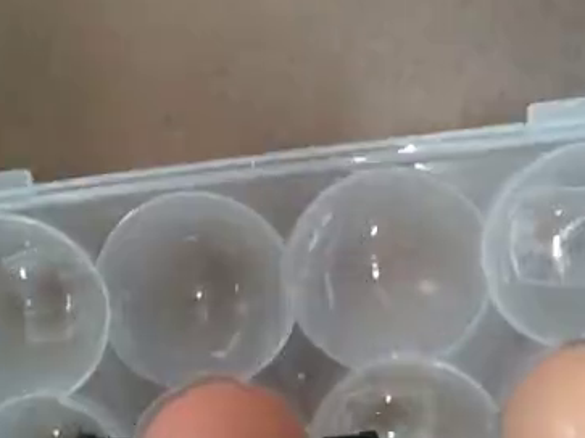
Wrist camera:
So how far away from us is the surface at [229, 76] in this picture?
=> About 173mm from the camera.
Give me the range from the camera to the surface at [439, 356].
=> I'd say 158mm.
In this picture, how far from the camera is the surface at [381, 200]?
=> About 153mm.
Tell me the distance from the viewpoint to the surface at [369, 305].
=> Roughly 162mm.
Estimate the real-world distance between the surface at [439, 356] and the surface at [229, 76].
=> Approximately 93mm.
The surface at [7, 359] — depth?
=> Roughly 165mm from the viewpoint.
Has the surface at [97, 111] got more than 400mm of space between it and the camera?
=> no
